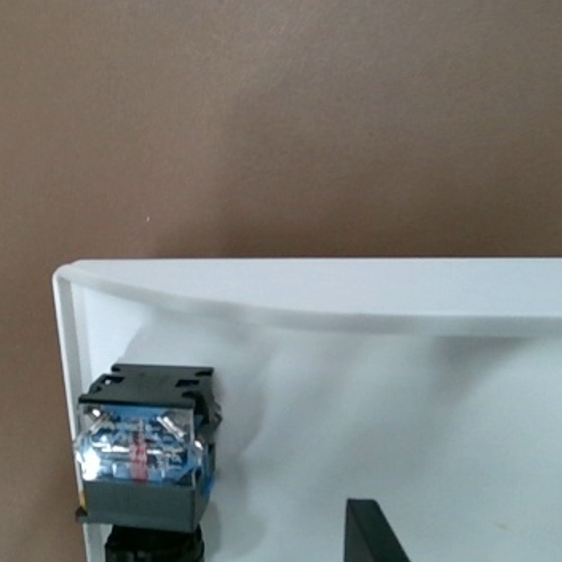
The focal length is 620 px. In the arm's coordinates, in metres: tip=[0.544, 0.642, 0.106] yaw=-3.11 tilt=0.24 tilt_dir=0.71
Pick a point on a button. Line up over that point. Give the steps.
Button: at (152, 462)
Going straight down, the gripper lands at: (193, 457)
Gap right in the picture ≈ -0.014 m
Gap up in the picture ≈ -0.003 m
Picture right, in the arm's axes = (cos(yaw), sin(yaw)) = (cos(-3.11), sin(-3.11)) = (-1.000, -0.032)
Picture up, in the arm's axes = (-sin(yaw), cos(yaw)) = (0.032, -1.000)
Move = gap right × picture right + gap up × picture up = -0.014 × (-1.000, -0.032) + (-0.003) × (0.032, -1.000) = (0.014, 0.003) m
New position = tip + move = (0.544, 0.642) + (0.014, 0.003) = (0.558, 0.645) m
Distance to move = √(0.014² + 0.003²) = 0.014 m
Already lined up (within 0.02 m)? 0.014 < 0.02, so yes
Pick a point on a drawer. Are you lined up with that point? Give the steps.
Drawer: at (495, 382)
Going straight down, the gripper lands at: (193, 457)
Gap right in the picture ≈ 0.094 m
Gap up in the picture ≈ 0.018 m
Picture right, in the arm's axes = (cos(yaw), sin(yaw)) = (cos(-3.11), sin(-3.11)) = (-1.000, -0.032)
Picture up, in the arm's axes = (-sin(yaw), cos(yaw)) = (0.032, -1.000)
Move = gap right × picture right + gap up × picture up = 0.094 × (-1.000, -0.032) + 0.018 × (0.032, -1.000) = (-0.093, -0.021) m
New position = tip + move = (0.544, 0.642) + (-0.093, -0.021) = (0.451, 0.621) m
Distance to move = √((-0.093)² + (-0.021)²) = 0.095 m
Lined up (within 0.02 m)? 0.095 ≥ 0.02, so no
